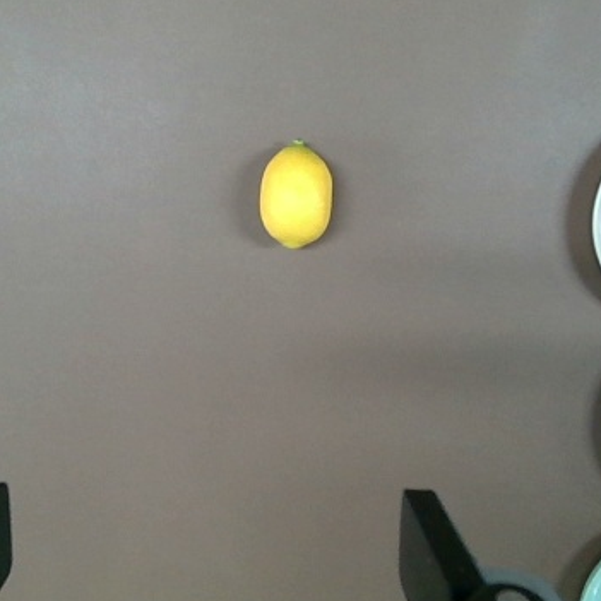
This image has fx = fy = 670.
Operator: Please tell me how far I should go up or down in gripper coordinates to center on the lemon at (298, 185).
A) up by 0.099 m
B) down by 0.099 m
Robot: A
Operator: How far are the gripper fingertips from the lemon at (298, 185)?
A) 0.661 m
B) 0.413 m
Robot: B
